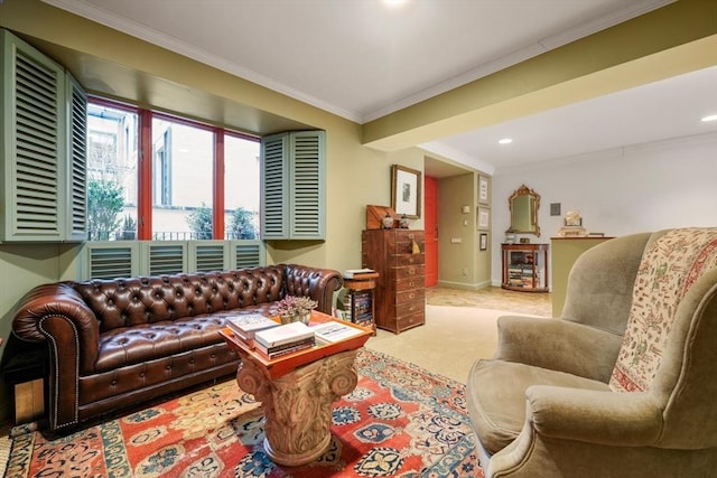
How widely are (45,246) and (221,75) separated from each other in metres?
1.90

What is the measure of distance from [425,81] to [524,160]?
385cm

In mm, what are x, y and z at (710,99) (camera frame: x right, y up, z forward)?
(3836, 1524, 3125)

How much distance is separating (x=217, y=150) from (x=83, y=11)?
143 cm

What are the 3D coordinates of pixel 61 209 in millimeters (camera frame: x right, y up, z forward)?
(-2086, 204, 2014)

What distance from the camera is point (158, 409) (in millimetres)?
1834

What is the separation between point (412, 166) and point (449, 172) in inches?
67.0

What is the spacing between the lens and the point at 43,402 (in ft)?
5.53

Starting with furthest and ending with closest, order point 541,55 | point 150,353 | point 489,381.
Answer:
point 541,55
point 150,353
point 489,381

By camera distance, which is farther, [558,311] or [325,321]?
[558,311]

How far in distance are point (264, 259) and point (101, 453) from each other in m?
2.22

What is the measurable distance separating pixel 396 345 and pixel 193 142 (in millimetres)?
3038

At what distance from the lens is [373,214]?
3.75 meters

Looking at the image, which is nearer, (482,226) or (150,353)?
(150,353)

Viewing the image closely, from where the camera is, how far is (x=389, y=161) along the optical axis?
4.12m

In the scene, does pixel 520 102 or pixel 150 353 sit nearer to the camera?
pixel 150 353

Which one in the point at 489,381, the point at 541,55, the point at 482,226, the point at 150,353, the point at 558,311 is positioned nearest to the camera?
the point at 489,381

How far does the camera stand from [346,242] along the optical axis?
3572 millimetres

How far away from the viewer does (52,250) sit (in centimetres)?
216

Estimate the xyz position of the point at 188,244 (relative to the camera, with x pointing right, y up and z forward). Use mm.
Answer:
(-1713, -57, 2896)

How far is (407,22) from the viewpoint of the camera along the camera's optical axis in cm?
204

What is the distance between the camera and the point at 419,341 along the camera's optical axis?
306 centimetres

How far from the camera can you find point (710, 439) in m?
0.78
